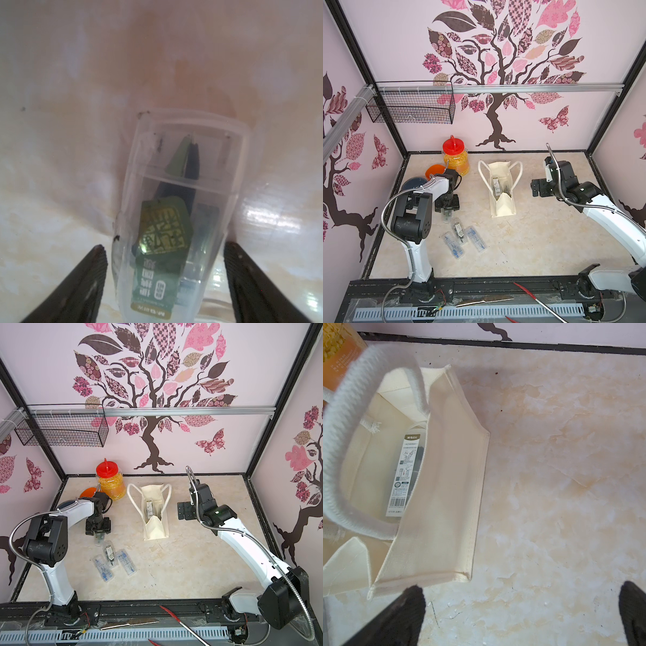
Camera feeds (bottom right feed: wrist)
From the camera's viewpoint, the closer of the spot at pixel (638, 418) and the looped handle at (335, 449) is the looped handle at (335, 449).
The estimated distance from the spot at pixel (500, 607) to the looped handle at (335, 449) is 274 millimetres.
Looking through the camera, the spot at pixel (628, 342) is about 372 millimetres away.
The depth of the spot at pixel (501, 592) is 295 millimetres.
As far as I can tell, the spot at pixel (525, 564) is 299 millimetres from the camera.
The depth at the spot at pixel (500, 607) is 290 millimetres.
The Euclidean distance from the spot at pixel (501, 592) to the spot at pixel (628, 342) measures 514 millimetres.
